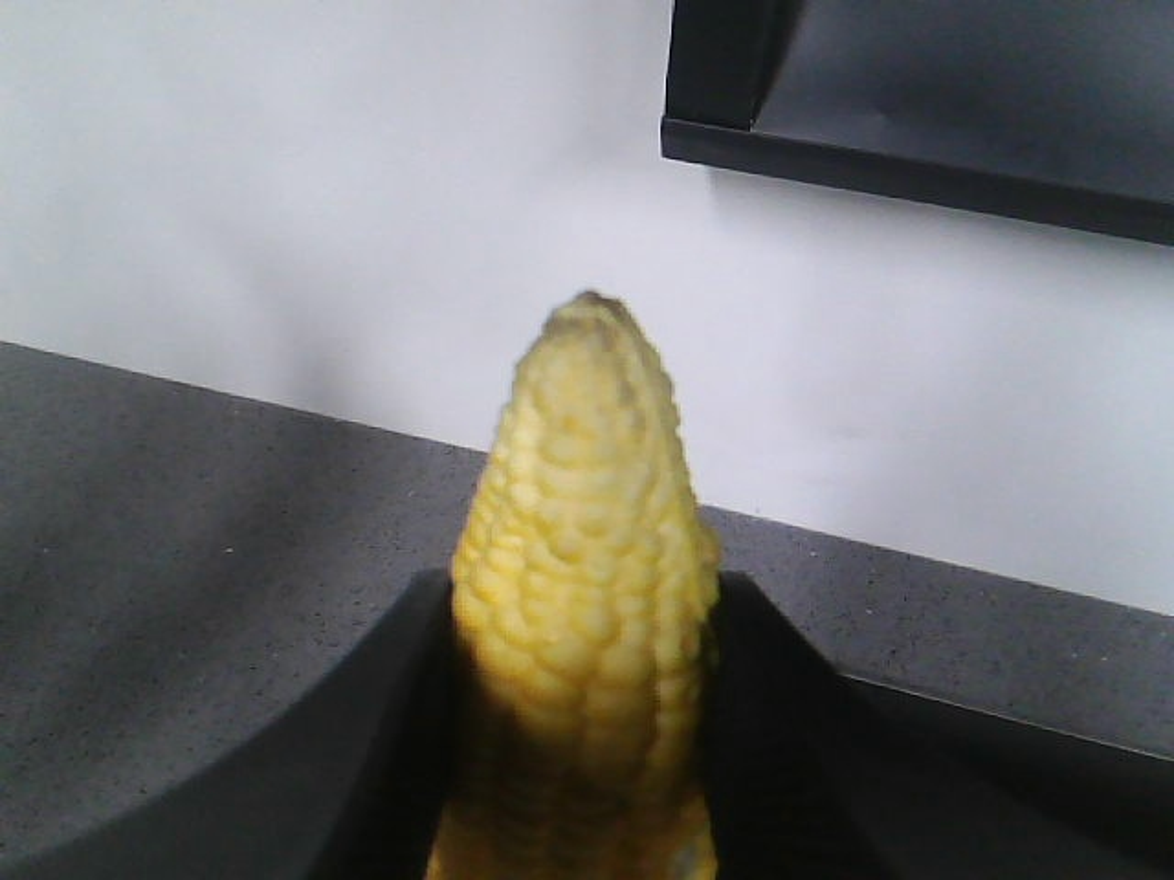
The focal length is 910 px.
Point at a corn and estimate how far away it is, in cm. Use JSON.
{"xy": [584, 563], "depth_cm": 9.5}
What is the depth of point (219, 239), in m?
0.59
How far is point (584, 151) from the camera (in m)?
0.47
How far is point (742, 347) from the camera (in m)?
0.54
